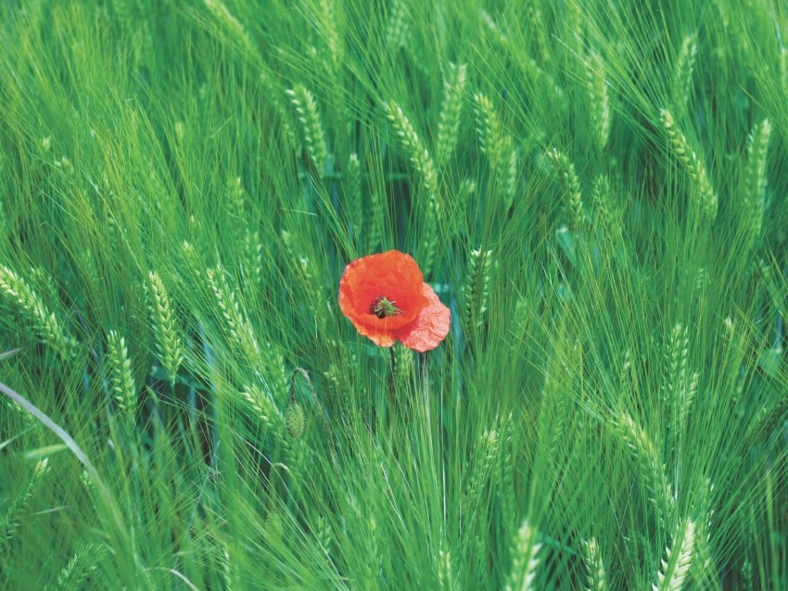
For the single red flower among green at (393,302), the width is 3 inches.
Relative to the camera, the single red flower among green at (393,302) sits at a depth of 32 inches.
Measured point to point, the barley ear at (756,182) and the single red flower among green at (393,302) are 10 inches apart.
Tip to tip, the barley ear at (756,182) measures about 3 inches.
